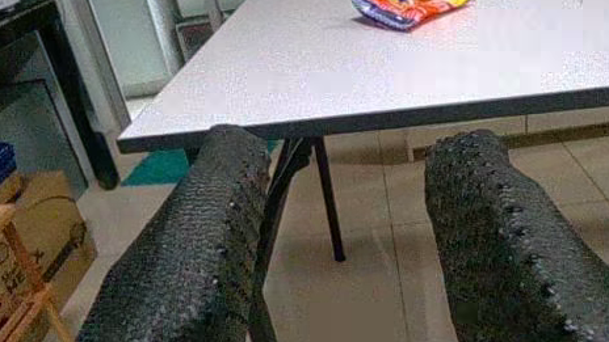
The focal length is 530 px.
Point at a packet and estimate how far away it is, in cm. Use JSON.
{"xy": [407, 4], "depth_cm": 63.3}
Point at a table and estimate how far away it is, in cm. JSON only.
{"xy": [572, 24], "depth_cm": 53.6}
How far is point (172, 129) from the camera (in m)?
0.488
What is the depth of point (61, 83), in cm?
156.4
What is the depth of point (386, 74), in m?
0.509
